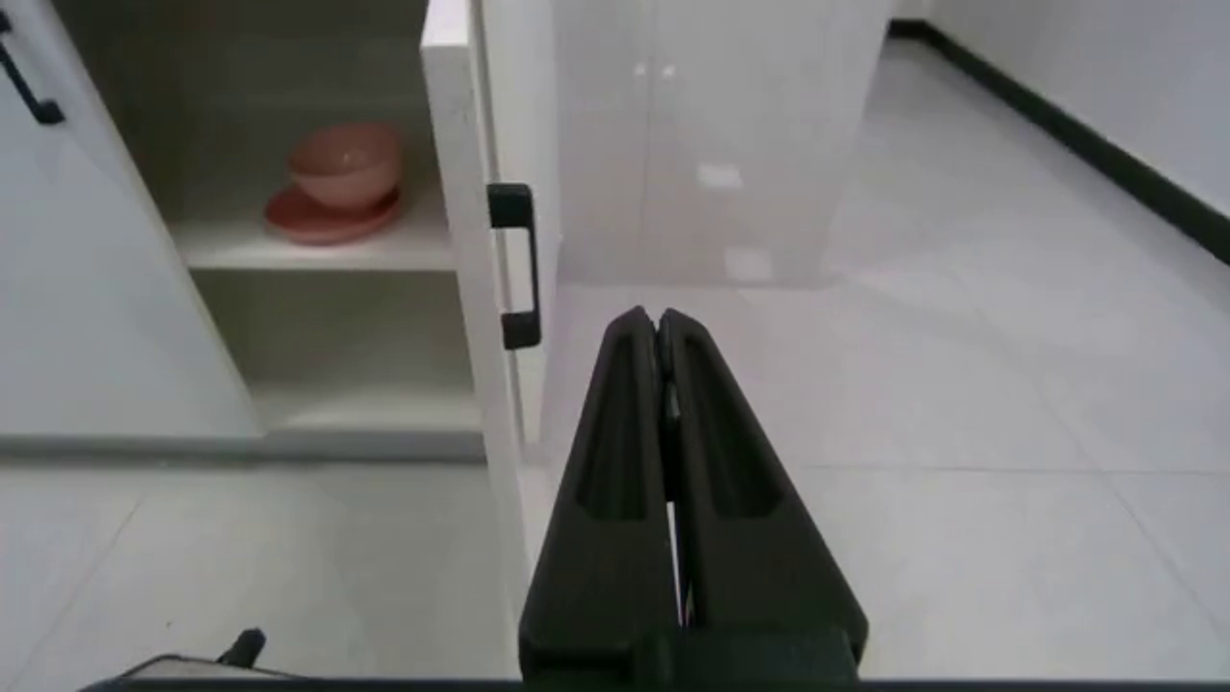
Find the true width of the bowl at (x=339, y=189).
It measures about 14.6 cm.
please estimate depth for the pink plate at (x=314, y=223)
Around 79.6 cm.
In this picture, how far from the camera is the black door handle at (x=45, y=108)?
Depth: 61.4 cm.
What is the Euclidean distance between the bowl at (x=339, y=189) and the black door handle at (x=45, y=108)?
~27.3 cm
